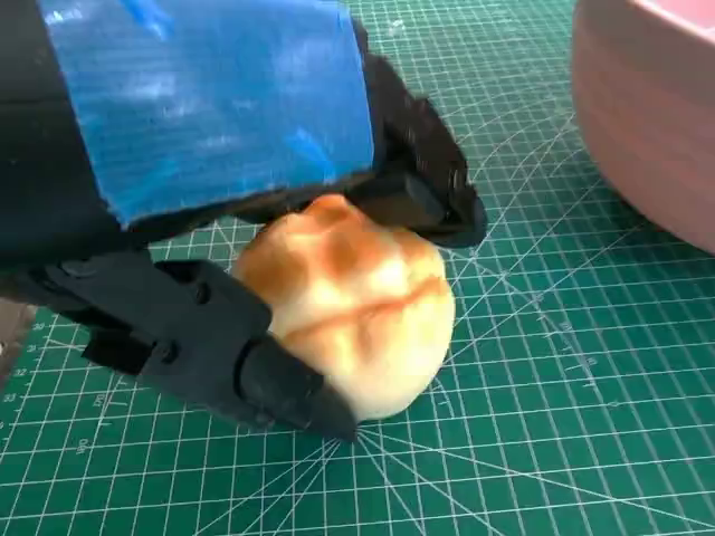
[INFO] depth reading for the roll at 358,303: 4.1 in
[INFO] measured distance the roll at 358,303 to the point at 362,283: 0.2 in
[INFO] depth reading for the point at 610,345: 6.7 in
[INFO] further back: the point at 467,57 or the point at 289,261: the point at 467,57
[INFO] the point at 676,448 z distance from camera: 5.7 in
